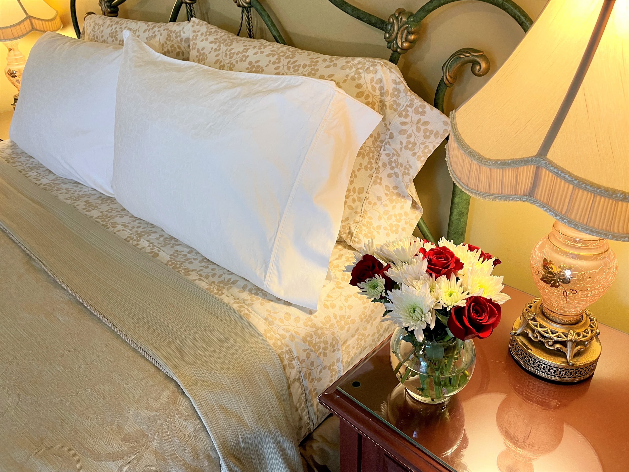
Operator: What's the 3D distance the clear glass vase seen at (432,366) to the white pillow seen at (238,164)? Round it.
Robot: About 22 inches.
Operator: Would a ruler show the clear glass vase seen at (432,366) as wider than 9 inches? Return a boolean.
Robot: False
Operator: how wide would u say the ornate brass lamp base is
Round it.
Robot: About 6 inches.
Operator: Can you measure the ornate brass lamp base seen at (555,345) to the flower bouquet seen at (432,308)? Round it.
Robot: About 11 inches.
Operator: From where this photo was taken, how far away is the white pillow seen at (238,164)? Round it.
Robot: About 50 inches.
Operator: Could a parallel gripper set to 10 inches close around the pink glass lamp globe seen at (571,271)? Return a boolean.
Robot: True
